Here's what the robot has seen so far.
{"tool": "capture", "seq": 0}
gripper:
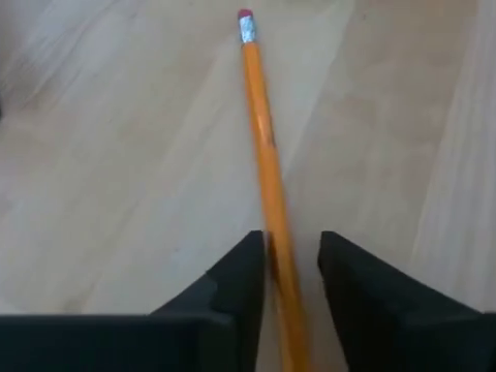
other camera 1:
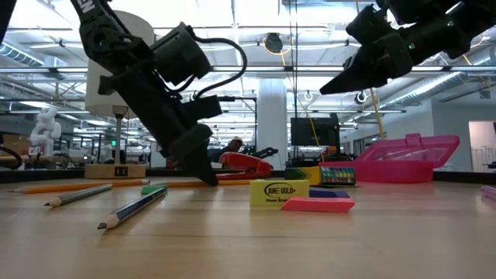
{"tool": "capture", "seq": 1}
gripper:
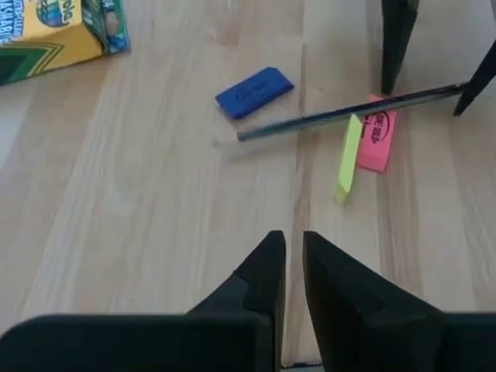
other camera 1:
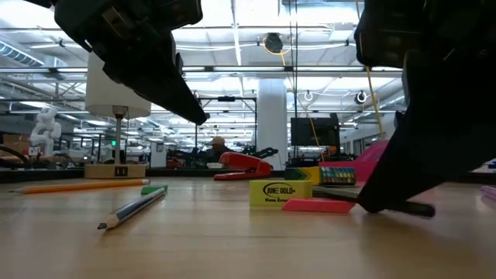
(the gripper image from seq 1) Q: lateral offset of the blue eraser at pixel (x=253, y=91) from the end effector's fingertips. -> 0.7 inches to the left, more or less.
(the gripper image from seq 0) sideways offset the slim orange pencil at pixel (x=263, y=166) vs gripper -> That's 0.4 inches to the left.
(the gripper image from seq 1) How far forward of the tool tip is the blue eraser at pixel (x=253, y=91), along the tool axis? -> About 4.9 inches.
